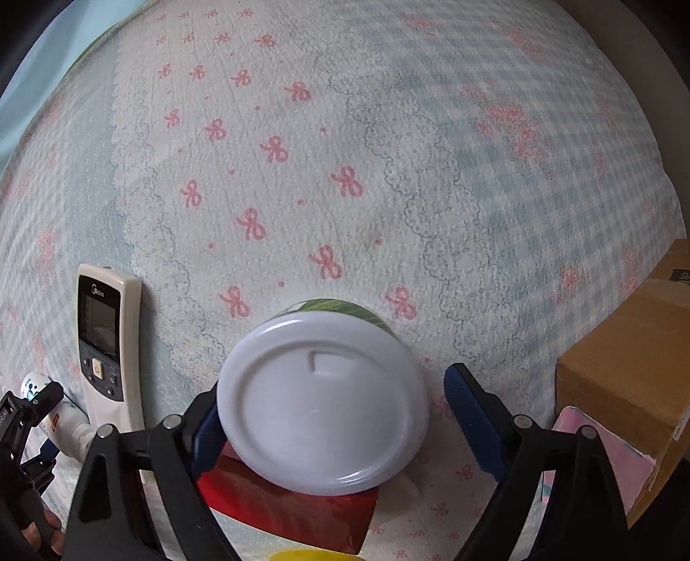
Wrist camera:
Input: What distance separates the surface at x=222, y=381 from the camera? Answer in cm. Roughly is fine.
Output: 7 centimeters
Input: Which of the surface at x=560, y=247 or the surface at x=307, y=399 is the shorter distance from the camera?
Output: The surface at x=307, y=399
Input: Give me the range from the camera to the surface at x=298, y=160. Answer in cm. Roughly is fine.
Output: 11 centimeters
Input: Estimate the distance between the camera and the surface at x=336, y=115. Answer in cm. Roughly is fine.
Output: 11 centimeters
Input: Need depth of the surface at x=227, y=364 from the camera. Answer in cm. Roughly is fine.
Output: 7 centimeters
Input: How far apart are the surface at x=336, y=115 and the surface at x=298, y=160 in real space, point to point? Answer in cm. Roughly is fine.
Output: 3 centimeters
